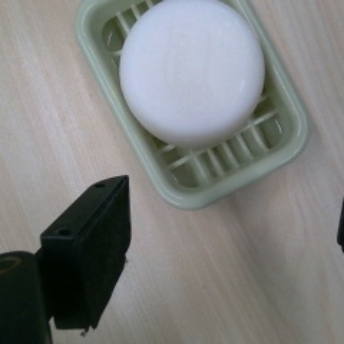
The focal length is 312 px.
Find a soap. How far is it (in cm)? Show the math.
Location: (191, 69)
Opposite edges: (129, 108), (255, 35)
Apparent size = sqrt((255 - 129)**2 + (108 - 35)**2) = 146 px
Actual size ~ 6.3 cm
Distance = focal length * actual size / apparent size = 312 * 6.3 / 146 = 13.5 cm
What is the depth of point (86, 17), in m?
0.150
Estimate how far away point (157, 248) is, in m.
0.184
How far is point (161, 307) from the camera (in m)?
0.184
